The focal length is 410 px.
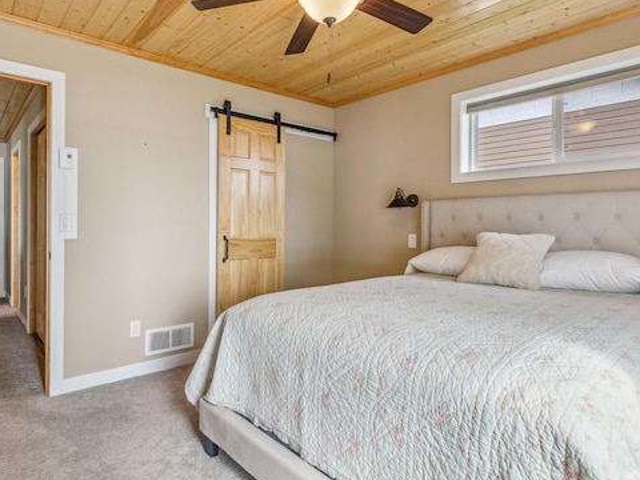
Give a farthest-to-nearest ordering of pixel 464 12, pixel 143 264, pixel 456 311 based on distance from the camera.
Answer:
1. pixel 143 264
2. pixel 464 12
3. pixel 456 311

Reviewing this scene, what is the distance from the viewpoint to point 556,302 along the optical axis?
1998 mm

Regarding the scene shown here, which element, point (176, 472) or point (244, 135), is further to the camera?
point (244, 135)

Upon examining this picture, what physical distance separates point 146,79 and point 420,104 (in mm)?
2263

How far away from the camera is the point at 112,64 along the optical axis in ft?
9.03

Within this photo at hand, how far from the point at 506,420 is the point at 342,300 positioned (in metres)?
0.92

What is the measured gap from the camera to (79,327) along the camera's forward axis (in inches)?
105

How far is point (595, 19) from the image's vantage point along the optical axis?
8.61 feet

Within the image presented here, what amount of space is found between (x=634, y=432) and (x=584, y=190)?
217cm

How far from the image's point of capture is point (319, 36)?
2.70 metres

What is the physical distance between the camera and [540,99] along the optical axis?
3007 millimetres

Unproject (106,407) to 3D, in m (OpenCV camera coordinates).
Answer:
(-1.33, 1.04, 2.43)

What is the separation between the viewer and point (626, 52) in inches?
101

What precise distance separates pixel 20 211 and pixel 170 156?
9.19ft

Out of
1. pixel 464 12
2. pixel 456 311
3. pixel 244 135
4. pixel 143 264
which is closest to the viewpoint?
pixel 456 311

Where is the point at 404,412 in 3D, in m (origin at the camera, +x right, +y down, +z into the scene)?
(0.23, 0.49, 1.21)

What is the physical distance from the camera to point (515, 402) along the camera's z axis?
3.35ft

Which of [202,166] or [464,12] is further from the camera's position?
[202,166]

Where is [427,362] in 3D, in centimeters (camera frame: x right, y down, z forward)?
(30, 35, 121)

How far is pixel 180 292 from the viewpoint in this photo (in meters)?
3.18

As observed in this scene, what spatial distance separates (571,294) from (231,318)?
68.6 inches

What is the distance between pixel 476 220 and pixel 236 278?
78.4 inches
